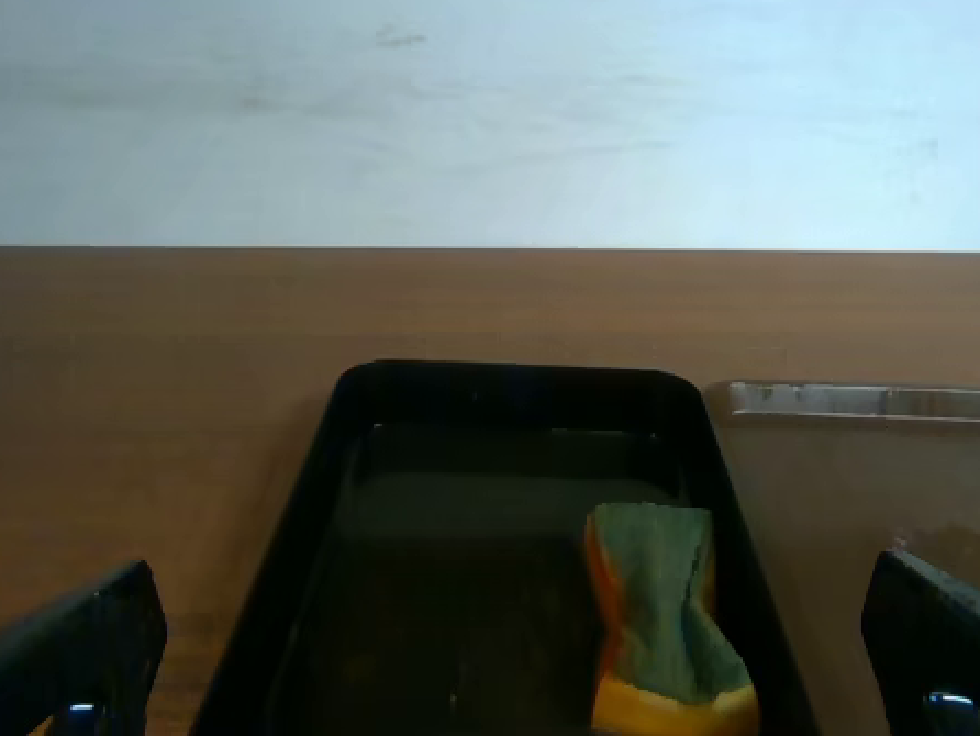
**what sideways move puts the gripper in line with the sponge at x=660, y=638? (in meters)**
0.051 m to the right

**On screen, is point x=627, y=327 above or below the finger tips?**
above

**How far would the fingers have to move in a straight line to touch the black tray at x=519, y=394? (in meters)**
0.297 m

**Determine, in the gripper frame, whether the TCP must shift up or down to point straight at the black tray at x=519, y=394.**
down

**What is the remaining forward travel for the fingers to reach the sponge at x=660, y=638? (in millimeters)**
111 mm

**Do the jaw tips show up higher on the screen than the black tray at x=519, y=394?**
no

